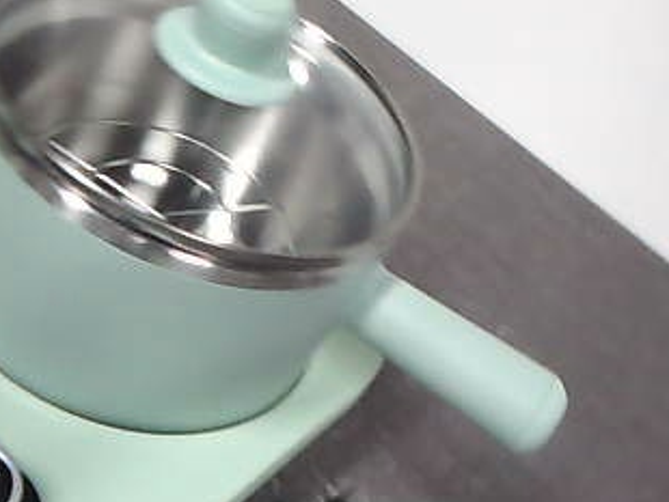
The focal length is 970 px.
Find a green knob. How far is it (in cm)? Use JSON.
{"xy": [225, 42], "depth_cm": 30.4}
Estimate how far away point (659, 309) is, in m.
0.65
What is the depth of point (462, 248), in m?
0.60
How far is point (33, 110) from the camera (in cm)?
33.8
